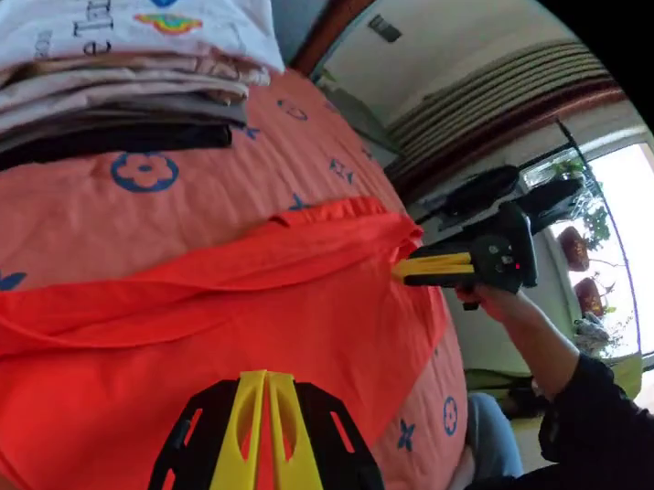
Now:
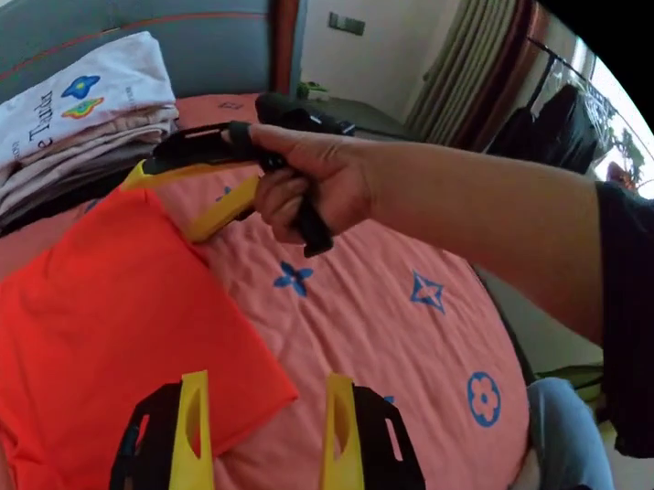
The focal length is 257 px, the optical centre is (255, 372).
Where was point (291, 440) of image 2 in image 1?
hidden
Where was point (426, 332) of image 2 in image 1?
[429, 371]
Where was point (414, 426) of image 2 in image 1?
[421, 442]
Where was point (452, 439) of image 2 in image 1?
[435, 446]
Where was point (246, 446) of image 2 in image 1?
hidden
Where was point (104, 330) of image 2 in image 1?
hidden
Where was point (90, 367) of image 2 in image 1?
hidden
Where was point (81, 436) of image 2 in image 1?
out of view
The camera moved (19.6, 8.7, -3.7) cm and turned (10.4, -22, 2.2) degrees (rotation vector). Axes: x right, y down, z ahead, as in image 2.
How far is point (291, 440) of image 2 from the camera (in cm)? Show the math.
Match in image 1: hidden, so can't triangulate
Estimated depth ≈ 21.3 cm
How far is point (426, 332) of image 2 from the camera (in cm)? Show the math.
Match in image 1: (429, 371)
Lens distortion: too large to triangulate
Estimated depth ≈ 26.1 cm
